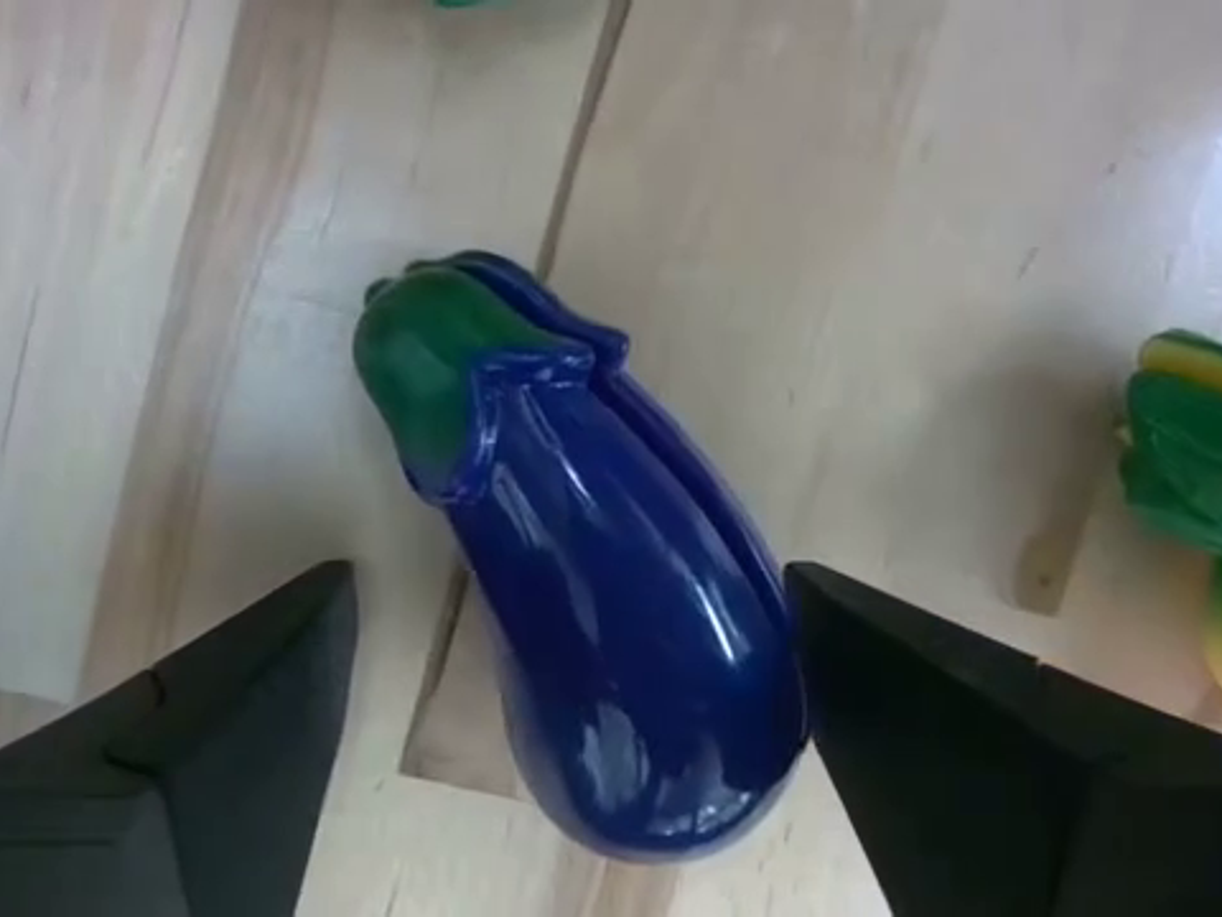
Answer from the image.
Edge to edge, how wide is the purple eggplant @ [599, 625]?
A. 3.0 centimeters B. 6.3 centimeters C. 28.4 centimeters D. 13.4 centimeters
A
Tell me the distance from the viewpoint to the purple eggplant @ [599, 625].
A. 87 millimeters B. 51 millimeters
A
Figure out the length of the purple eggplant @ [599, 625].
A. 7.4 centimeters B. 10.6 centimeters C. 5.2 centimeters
A
